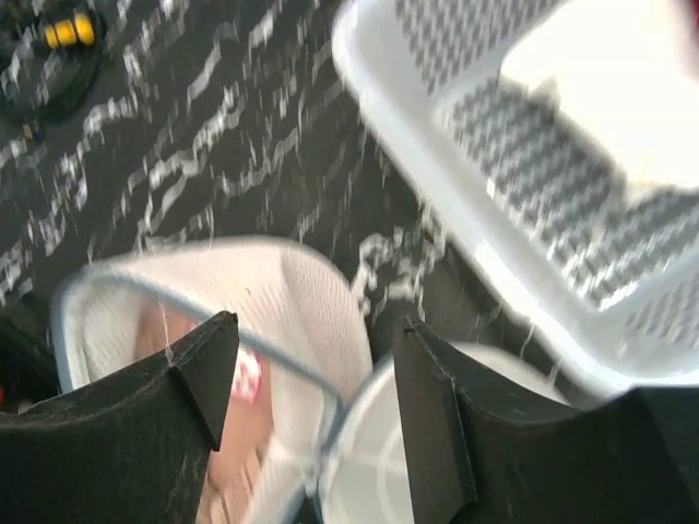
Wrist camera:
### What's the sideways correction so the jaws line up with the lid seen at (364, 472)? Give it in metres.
0.024 right

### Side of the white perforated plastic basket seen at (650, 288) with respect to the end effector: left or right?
right

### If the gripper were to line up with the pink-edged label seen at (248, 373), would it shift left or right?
left

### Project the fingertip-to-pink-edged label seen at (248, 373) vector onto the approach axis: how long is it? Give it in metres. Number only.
0.073

